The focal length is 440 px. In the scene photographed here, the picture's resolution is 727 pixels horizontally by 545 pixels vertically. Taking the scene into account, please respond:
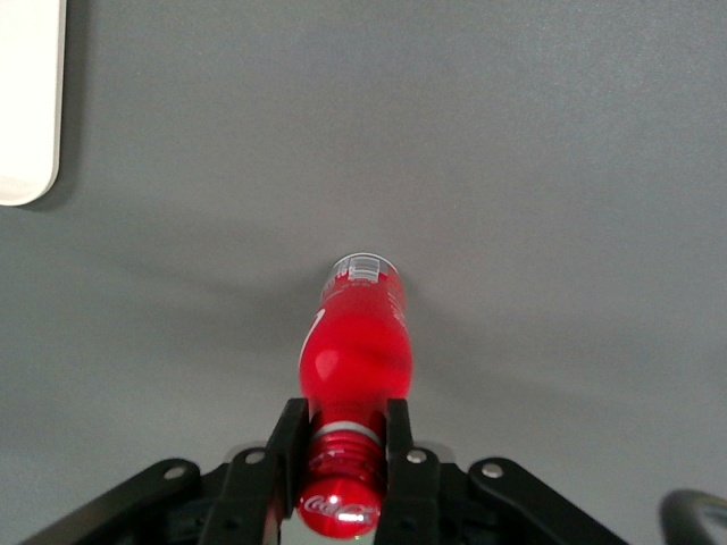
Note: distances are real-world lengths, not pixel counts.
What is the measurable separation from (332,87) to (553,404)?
274 mm

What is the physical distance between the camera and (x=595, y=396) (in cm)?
32.7

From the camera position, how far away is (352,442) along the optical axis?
12.9 cm

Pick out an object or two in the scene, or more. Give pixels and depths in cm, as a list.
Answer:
- bottle (354, 346): 16.9 cm
- tray (25, 101): 26.4 cm

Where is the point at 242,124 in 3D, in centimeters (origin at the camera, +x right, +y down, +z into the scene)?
(-7.8, -9.2, 27.0)

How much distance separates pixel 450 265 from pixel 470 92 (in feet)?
0.358

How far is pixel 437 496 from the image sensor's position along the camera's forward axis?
8.5cm

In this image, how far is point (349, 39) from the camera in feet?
0.837

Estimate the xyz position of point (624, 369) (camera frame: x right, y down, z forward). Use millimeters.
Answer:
(188, 71, 320)

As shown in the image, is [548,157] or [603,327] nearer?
[548,157]

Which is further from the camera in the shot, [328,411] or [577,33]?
[577,33]

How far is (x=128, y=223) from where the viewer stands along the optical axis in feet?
0.951

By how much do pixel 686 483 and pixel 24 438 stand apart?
0.532 m

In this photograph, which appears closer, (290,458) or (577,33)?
(290,458)

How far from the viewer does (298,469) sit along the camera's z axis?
13.2 cm

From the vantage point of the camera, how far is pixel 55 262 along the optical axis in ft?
0.981

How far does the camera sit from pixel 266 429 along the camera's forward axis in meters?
0.339

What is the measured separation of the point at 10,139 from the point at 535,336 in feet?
1.209
